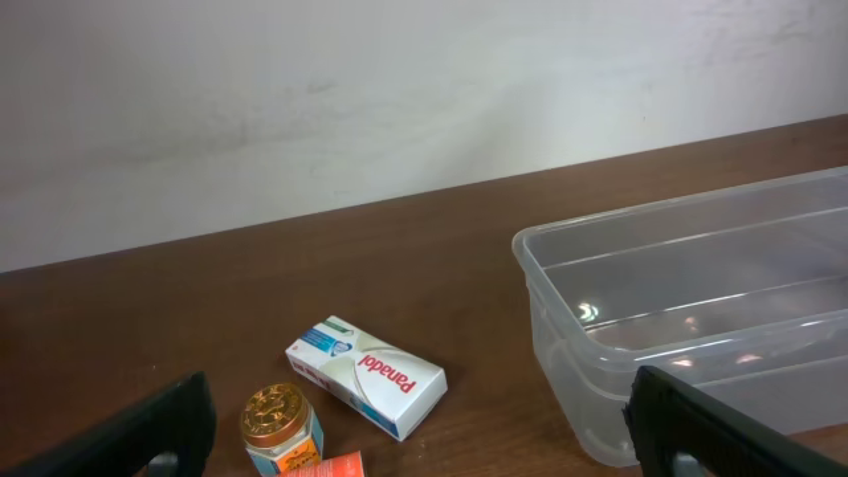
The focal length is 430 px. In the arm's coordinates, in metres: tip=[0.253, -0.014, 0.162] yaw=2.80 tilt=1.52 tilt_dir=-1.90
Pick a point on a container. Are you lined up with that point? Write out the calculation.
Container: at (281, 428)
Spot straight below the gripper: below the picture
Gap right in the picture: about -0.097 m
Gap up in the picture: about 0.091 m
Picture right, in the arm's axes = (cos(yaw), sin(yaw)) = (cos(2.80), sin(2.80)) = (-0.942, 0.335)
Picture up, in the arm's axes = (-sin(yaw), cos(yaw)) = (-0.335, -0.942)
Move = gap right * picture right + gap up * picture up = -0.097 * (-0.942, 0.335) + 0.091 * (-0.335, -0.942) = (0.061, -0.118) m
Goal = tip + move = (0.253, -0.014) + (0.061, -0.118) = (0.314, -0.132) m
Length of the move = sqrt(0.061^2 + (-0.118)^2) = 0.133 m
Lined up (within 0.02 m)? 0.133 >= 0.02, so no
